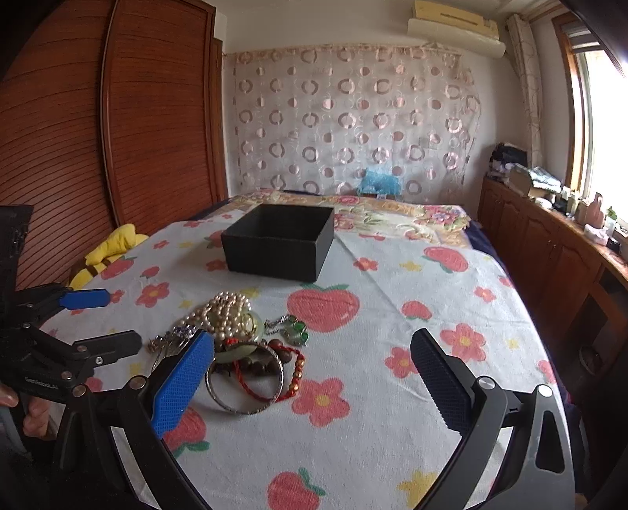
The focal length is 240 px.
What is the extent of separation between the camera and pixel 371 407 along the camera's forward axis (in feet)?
0.518

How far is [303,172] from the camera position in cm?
212.7

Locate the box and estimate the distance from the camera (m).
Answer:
(278, 243), 0.279 m

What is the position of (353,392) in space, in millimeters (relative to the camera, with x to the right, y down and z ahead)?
(32, 101, 170)

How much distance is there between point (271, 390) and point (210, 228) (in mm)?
380

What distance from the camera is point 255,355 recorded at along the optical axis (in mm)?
196

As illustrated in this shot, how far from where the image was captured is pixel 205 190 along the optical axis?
1.288m

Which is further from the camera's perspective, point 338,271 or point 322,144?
point 322,144

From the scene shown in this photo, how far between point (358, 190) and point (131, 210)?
5.758ft

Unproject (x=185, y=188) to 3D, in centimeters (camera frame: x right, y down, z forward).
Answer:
(-68.2, -40.3, 111.5)

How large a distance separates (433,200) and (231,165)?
6.528 ft

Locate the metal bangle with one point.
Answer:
[245, 378]

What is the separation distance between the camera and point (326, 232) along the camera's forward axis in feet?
1.048

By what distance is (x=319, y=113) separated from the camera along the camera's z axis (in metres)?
1.816

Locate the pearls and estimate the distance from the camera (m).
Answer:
(224, 313), 0.221 m

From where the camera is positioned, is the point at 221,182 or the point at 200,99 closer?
the point at 200,99

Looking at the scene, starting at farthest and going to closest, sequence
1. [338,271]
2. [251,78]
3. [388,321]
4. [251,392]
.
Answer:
[251,78]
[338,271]
[388,321]
[251,392]

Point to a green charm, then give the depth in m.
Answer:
(292, 328), 0.231 m

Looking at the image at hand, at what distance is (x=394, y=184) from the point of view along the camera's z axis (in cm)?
190.6

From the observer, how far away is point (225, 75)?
67.87 inches

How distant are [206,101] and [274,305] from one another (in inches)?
54.90
